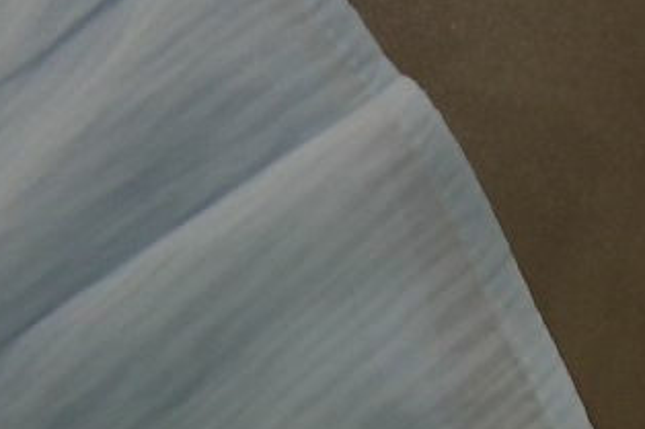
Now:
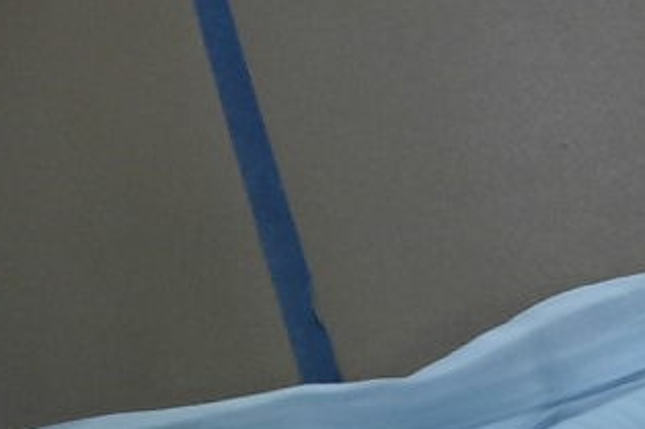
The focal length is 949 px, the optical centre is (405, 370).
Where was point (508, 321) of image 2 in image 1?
out of view
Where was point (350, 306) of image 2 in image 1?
out of view
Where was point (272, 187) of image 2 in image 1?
out of view
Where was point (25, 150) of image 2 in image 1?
out of view
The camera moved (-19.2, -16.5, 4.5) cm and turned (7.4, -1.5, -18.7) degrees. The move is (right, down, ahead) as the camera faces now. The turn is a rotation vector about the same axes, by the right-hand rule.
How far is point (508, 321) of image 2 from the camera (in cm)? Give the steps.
Match in image 1: out of view, so can't triangulate
Estimated depth: about 23.2 cm
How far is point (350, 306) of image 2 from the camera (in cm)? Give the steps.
Match in image 1: out of view, so can't triangulate
Estimated depth: about 23.8 cm
